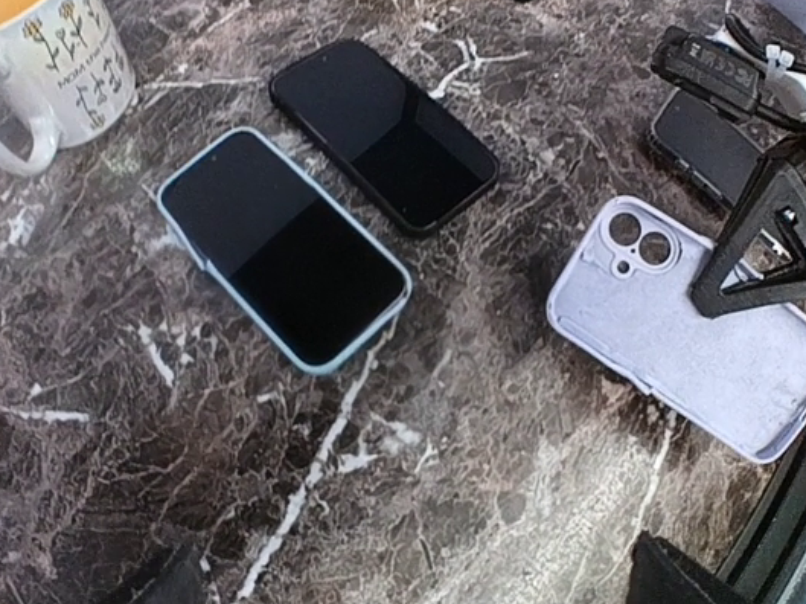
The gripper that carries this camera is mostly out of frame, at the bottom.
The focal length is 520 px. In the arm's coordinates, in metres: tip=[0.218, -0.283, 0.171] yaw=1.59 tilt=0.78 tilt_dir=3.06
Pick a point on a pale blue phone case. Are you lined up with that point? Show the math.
Pale blue phone case: pixel (201, 261)
Where the gripper would land if lowered straight down: (383, 527)
Offset right in the image ≈ -0.098 m
Offset up in the image ≈ 0.135 m
Image right, in the arm's axes = (cos(yaw), sin(yaw)) = (cos(1.59), sin(1.59)) = (-0.019, 1.000)
Image up, in the arm's axes = (-sin(yaw), cos(yaw)) = (-1.000, -0.019)
Move = offset right × image right + offset up × image up = -0.098 × (-0.019, 1.000) + 0.135 × (-1.000, -0.019) = (-0.133, -0.101) m
Target = tip + move = (0.218, -0.283) + (-0.133, -0.101) = (0.085, -0.384) m
Length of the move = √((-0.133)² + (-0.101)²) = 0.167 m
Lined up (within 0.02 m)? 0.167 ≥ 0.02, so no
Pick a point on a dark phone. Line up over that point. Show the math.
Dark phone: pixel (710, 151)
Where the gripper would land if lowered straight down: (383, 527)
Offset right in the image ≈ 0.233 m
Offset up in the image ≈ 0.230 m
Image right, in the arm's axes = (cos(yaw), sin(yaw)) = (cos(1.59), sin(1.59)) = (-0.019, 1.000)
Image up, in the arm's axes = (-sin(yaw), cos(yaw)) = (-1.000, -0.019)
Move = offset right × image right + offset up × image up = 0.233 × (-0.019, 1.000) + 0.230 × (-1.000, -0.019) = (-0.234, 0.229) m
Target = tip + move = (0.218, -0.283) + (-0.234, 0.229) = (-0.016, -0.054) m
Length of the move = √((-0.234)² + 0.229²) = 0.327 m
Lined up before the move (within 0.02 m)? 0.327 ≥ 0.02, so no
